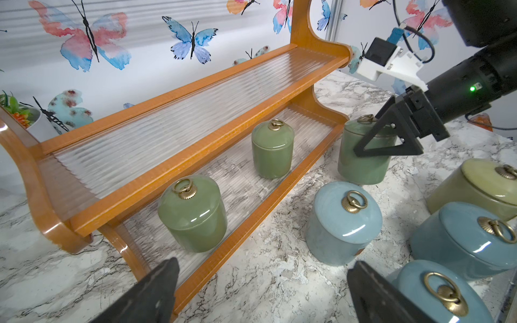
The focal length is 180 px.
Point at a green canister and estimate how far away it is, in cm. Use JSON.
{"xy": [191, 206], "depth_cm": 20.7}
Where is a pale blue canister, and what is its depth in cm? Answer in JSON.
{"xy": [431, 285], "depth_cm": 16.6}
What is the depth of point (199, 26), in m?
0.48
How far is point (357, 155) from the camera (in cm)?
28.3
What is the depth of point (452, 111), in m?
0.22
